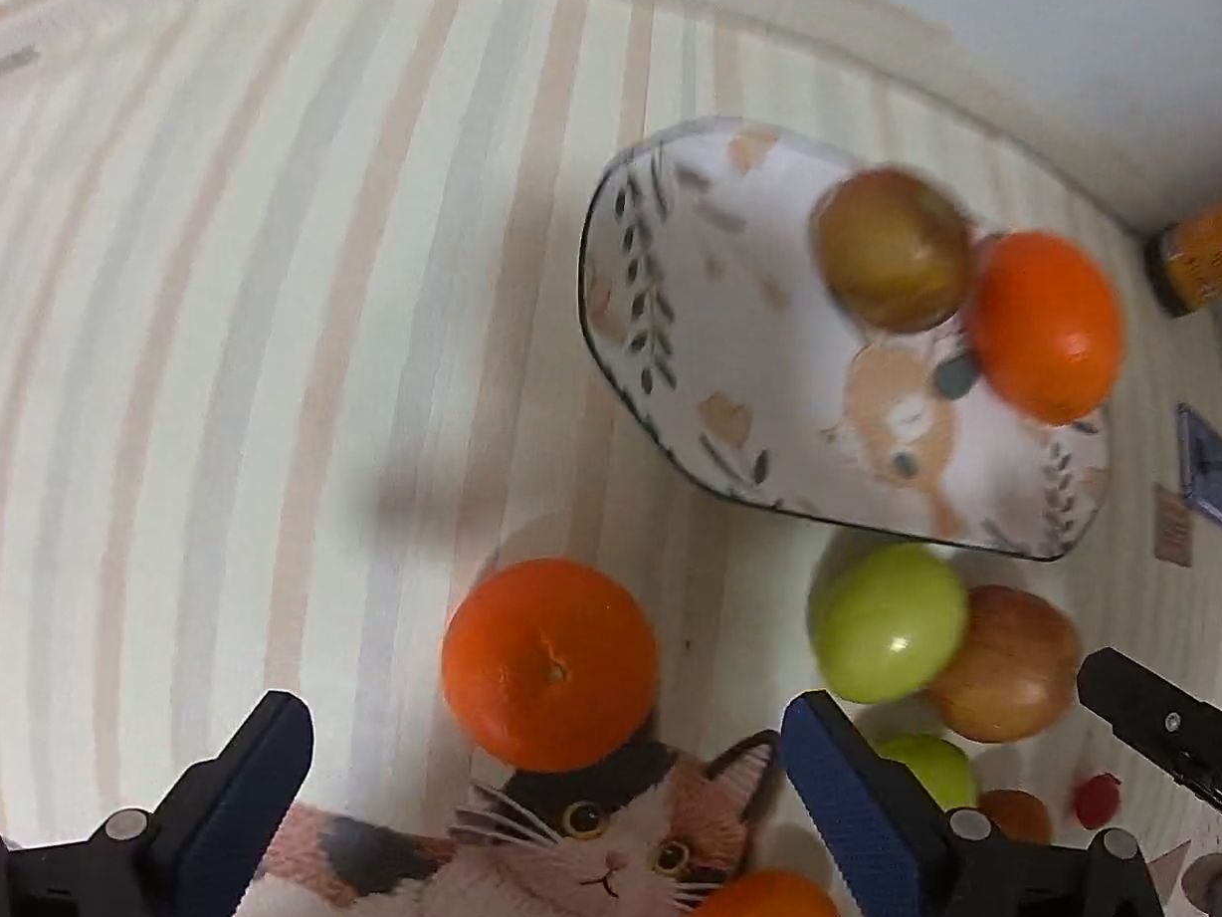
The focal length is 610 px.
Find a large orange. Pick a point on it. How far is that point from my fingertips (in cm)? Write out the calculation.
Where the fingertips would meet: at (543, 680), depth ≈ 13.1 cm
Large orange: at (547, 660), depth ≈ 15.8 cm
Ahead = object depth - fingertip depth = 15.8 - 13.1 = 2.7 cm
Right of the fingertips ≈ 0.1 cm
Down from the fingertips ≈ 0.2 cm
Straight-line distance = sqrt(ahead^2 + right^2 + down^2) = sqrt(2.7^2 + 0.1^2 + 0.2^2) = 2.7 cm
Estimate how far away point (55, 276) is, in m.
0.198
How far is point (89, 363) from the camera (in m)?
0.197
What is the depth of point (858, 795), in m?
0.078
